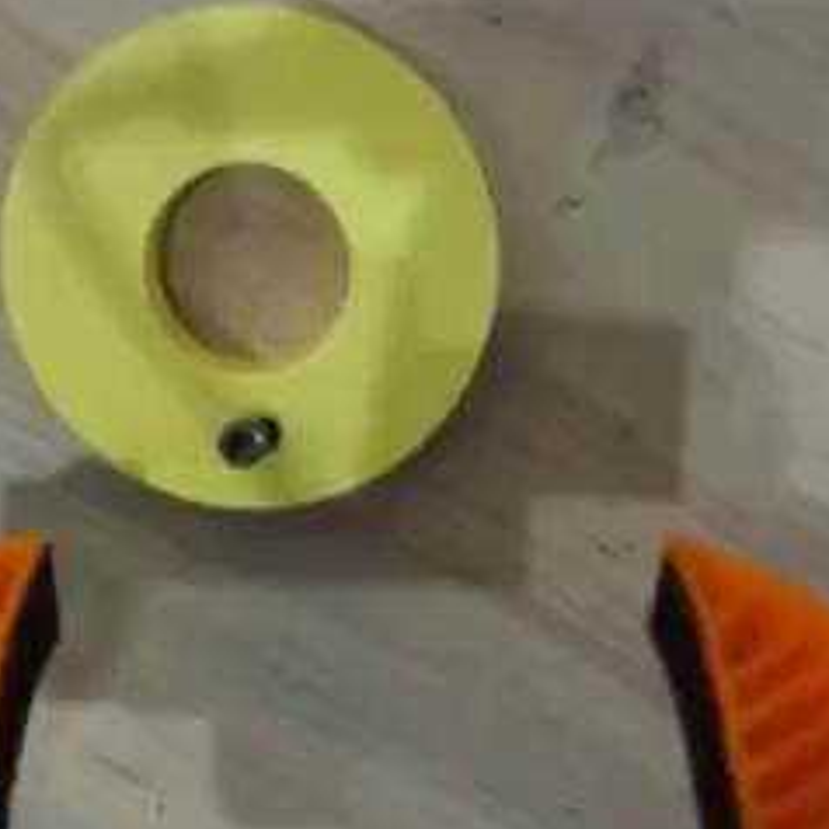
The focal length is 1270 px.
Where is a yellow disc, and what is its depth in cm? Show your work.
Pixel: (249, 85)
Edges: (249, 5), (249, 506)
Size in the image = 506 - 5 = 501 px
True size ≈ 8.9 cm
Depth = focal length * true size / size in the image = 1270 * 8.9 / 501 = 22.6 cm
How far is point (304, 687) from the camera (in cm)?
26.8
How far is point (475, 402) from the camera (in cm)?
25.1
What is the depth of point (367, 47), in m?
0.220
